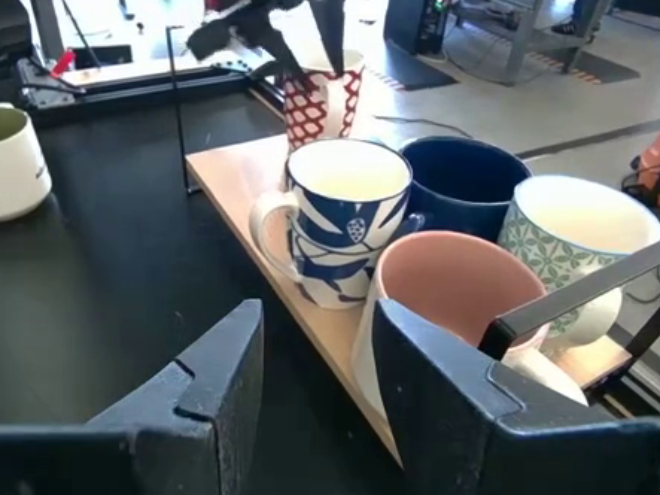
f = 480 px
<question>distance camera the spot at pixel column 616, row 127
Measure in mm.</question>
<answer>2780 mm</answer>
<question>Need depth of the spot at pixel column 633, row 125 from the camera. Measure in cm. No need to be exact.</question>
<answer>281 cm</answer>
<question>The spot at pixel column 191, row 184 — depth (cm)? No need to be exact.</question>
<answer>56 cm</answer>
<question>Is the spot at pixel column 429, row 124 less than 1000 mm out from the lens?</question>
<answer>no</answer>
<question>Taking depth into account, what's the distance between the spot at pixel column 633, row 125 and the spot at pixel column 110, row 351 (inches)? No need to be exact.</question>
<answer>124 in</answer>
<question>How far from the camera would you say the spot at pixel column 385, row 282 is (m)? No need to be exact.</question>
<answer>0.28 m</answer>
